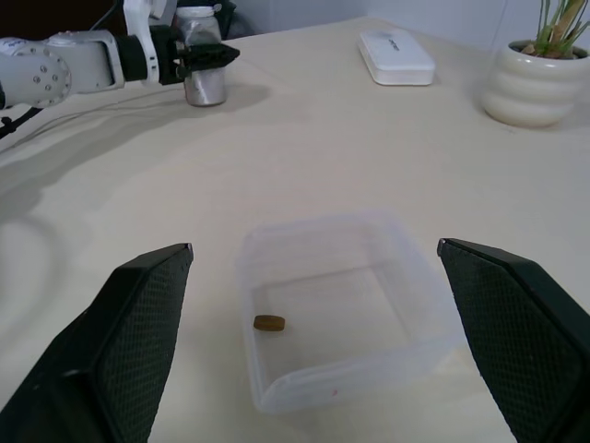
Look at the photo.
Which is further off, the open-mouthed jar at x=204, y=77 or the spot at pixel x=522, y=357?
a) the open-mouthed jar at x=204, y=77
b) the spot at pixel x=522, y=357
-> a
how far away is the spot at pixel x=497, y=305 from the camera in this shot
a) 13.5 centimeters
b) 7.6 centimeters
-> b
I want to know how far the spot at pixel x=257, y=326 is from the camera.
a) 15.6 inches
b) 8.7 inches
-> b
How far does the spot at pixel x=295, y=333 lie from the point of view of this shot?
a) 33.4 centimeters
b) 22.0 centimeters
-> b
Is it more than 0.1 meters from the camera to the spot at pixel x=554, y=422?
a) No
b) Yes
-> a
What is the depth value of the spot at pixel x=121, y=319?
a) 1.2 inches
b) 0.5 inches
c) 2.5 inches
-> c
